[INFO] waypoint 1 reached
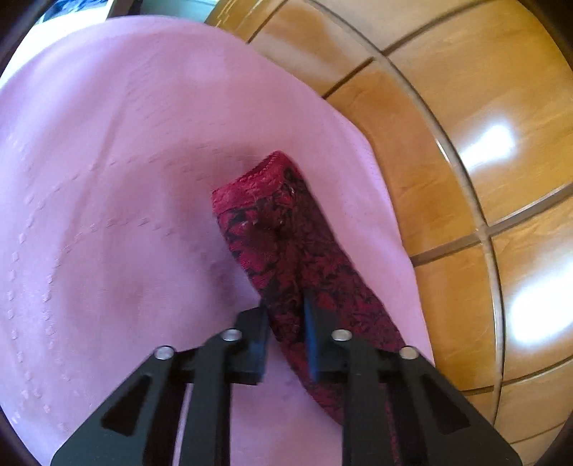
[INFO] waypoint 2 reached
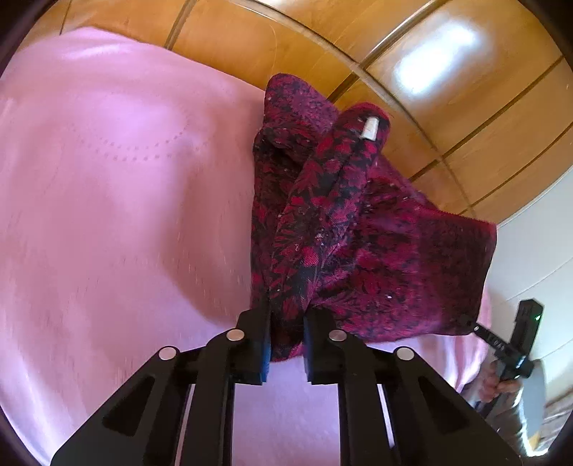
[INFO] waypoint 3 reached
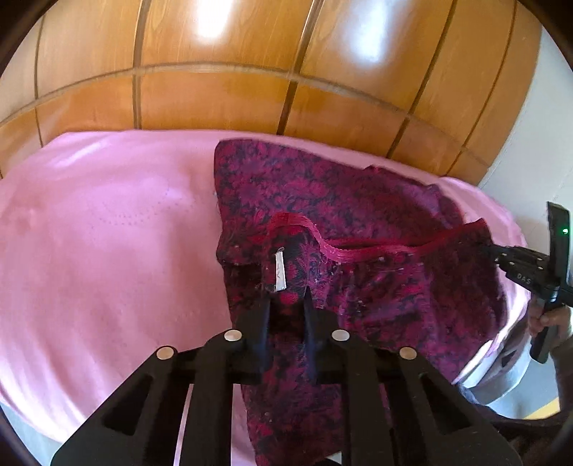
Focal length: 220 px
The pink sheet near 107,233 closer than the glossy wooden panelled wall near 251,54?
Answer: Yes.
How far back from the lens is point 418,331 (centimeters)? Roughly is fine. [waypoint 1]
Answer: 29 centimeters.
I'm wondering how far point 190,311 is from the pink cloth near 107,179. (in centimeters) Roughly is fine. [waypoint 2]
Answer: 10 centimeters.
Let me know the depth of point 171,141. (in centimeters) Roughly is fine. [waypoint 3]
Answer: 36 centimeters.
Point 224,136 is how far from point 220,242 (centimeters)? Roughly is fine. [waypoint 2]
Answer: 12 centimeters.
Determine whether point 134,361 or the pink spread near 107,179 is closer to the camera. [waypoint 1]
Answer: Point 134,361.
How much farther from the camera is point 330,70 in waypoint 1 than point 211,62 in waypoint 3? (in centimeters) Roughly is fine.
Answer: 8 centimeters.
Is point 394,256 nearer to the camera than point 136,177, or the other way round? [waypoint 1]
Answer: Point 136,177.
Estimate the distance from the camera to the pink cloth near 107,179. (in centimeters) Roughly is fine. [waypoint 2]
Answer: 11 centimeters.
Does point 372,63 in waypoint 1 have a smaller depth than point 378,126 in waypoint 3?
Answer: Yes.
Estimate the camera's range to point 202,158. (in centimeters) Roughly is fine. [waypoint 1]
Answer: 16 centimeters.
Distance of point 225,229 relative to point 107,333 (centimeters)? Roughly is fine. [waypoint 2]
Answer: 10 centimeters.
